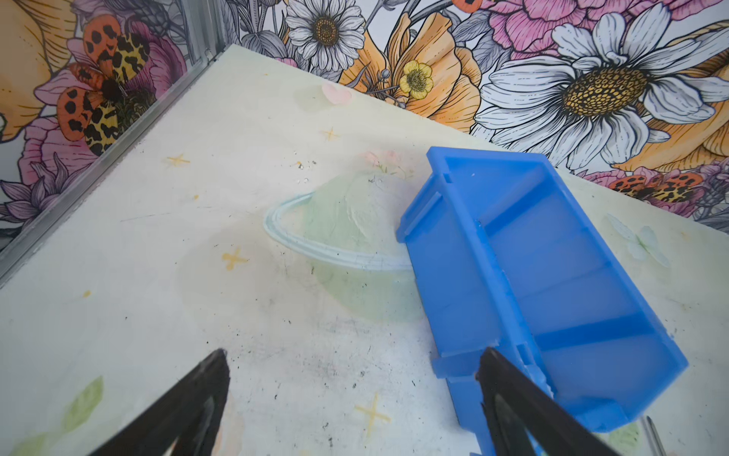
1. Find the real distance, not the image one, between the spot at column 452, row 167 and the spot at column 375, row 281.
138 millimeters
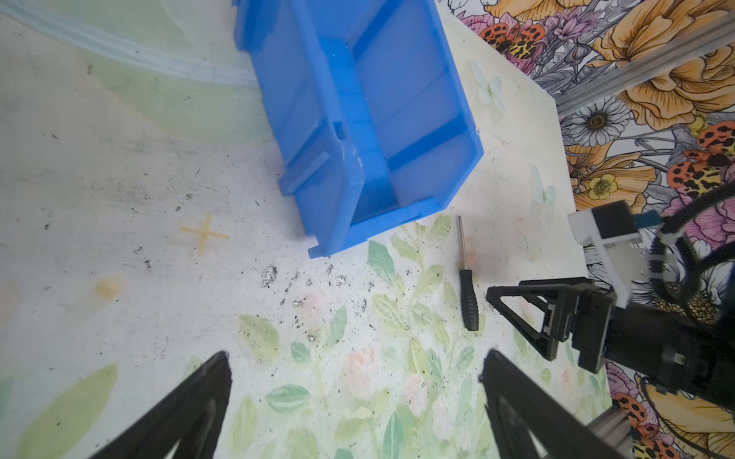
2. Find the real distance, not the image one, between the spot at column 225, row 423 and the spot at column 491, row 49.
706 millimeters
